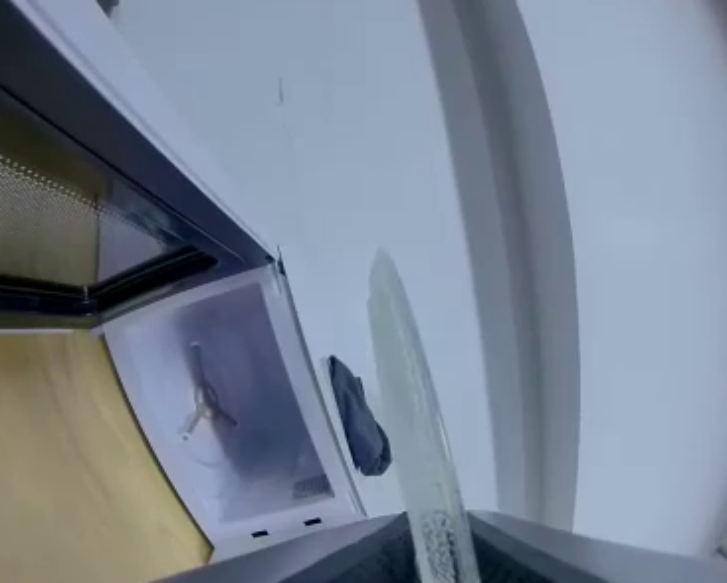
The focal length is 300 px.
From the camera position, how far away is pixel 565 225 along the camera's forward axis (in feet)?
1.796

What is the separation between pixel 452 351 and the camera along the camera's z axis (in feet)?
2.111

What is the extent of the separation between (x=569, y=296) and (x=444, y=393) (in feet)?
1.167

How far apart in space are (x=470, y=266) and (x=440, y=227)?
0.109 m

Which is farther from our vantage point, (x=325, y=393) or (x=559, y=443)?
(x=559, y=443)

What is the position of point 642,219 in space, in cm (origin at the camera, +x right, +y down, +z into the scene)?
(60.7, -20.7, 51.2)

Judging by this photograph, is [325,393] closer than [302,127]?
Yes

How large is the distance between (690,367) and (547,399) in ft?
1.503

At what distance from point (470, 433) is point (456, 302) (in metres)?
0.327

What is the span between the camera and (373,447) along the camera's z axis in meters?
0.362

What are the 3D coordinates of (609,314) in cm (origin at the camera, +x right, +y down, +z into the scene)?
(50.8, 2.2, 50.0)

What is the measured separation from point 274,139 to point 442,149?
0.357m

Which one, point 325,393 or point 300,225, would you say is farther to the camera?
point 300,225

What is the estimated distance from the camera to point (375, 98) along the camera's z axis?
2.147 feet

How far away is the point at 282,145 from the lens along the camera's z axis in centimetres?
64.5

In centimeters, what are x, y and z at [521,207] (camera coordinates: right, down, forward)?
(36.2, -21.6, 65.7)

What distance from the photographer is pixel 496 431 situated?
2.101 ft

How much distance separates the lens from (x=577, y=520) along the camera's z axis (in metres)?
0.478

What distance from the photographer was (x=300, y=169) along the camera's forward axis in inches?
25.36

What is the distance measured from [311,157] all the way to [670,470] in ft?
4.270

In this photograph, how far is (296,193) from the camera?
64.3 centimetres
